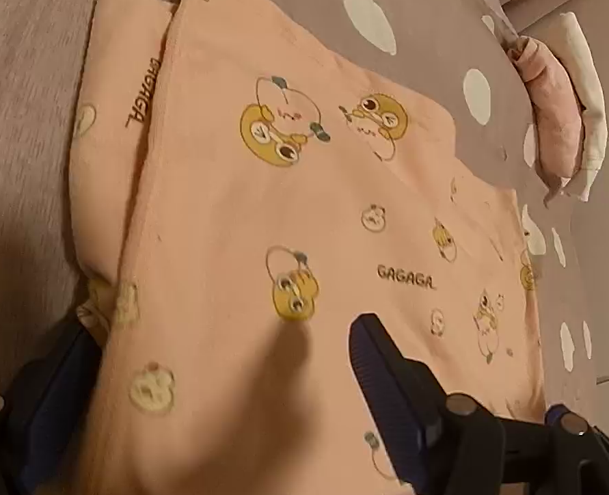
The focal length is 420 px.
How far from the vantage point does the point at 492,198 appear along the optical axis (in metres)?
0.348

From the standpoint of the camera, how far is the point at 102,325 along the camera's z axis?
96 mm

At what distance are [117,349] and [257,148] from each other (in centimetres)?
9.5

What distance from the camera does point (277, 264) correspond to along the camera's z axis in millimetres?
144

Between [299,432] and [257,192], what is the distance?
85mm

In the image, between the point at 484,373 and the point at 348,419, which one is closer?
the point at 348,419

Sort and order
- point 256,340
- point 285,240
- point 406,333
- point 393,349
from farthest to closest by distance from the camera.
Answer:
point 406,333, point 285,240, point 256,340, point 393,349

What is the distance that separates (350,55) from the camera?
0.272 m

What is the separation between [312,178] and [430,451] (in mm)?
125

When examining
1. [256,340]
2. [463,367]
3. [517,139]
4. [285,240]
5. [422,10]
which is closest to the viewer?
[256,340]

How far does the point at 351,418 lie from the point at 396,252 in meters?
0.082

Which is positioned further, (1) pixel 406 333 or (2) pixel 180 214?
(1) pixel 406 333

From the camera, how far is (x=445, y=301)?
213 millimetres

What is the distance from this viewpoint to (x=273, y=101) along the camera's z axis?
0.173m

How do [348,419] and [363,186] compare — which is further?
[363,186]

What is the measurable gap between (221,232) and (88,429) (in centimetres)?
7.2

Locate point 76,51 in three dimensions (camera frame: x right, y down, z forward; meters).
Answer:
(-0.079, -0.070, 0.121)

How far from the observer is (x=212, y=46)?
15.3 centimetres

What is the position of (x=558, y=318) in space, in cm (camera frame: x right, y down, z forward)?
(34.1, 9.9, 47.9)

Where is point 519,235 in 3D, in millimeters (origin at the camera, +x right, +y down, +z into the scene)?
(195, -7, 345)

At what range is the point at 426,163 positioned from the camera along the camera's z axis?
0.808ft

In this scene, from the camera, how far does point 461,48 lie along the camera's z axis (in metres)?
0.418

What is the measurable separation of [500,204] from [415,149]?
0.159 metres
